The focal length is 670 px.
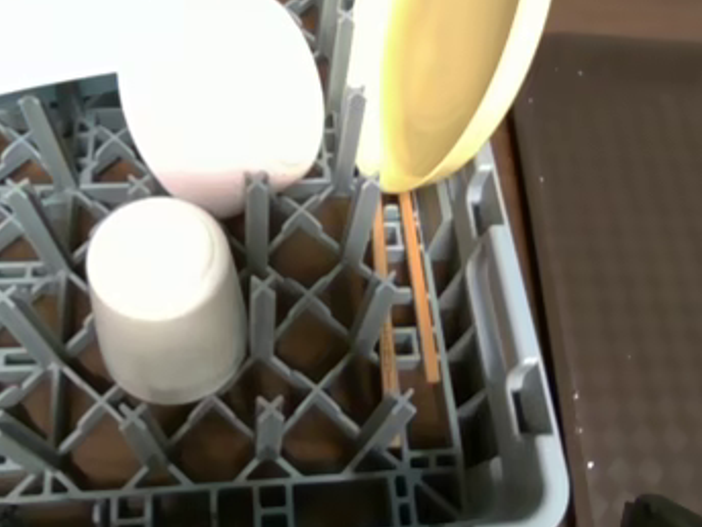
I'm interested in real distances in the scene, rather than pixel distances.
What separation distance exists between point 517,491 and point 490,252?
0.344 feet

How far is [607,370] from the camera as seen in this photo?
383mm

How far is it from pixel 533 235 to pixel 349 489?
0.644 feet

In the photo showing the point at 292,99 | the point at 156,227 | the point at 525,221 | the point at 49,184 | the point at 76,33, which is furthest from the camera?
the point at 525,221

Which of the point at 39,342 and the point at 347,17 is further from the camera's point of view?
the point at 347,17

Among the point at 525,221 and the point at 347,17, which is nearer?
the point at 347,17

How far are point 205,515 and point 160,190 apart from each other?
0.186 metres

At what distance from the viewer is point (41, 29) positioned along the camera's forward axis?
0.980ft

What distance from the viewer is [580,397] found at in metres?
0.374

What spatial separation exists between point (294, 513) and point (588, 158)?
300 mm

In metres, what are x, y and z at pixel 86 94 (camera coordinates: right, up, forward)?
(-0.166, 0.105, 0.413)

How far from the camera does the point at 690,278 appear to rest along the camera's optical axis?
0.420 metres

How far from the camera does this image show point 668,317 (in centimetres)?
40.5

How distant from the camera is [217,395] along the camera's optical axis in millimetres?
344

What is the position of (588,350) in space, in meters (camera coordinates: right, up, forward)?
(0.137, -0.051, 0.388)

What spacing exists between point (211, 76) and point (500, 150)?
0.220 meters

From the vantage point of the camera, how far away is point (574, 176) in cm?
44.6

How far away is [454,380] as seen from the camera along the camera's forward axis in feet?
1.178

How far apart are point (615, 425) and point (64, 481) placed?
291 millimetres

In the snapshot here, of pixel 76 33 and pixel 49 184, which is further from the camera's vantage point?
pixel 49 184

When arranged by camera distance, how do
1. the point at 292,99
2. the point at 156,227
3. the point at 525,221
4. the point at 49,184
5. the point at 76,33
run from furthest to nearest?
1. the point at 525,221
2. the point at 49,184
3. the point at 292,99
4. the point at 76,33
5. the point at 156,227

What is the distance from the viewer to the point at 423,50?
0.388 metres

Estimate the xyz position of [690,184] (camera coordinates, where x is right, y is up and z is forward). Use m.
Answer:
(0.226, 0.052, 0.455)
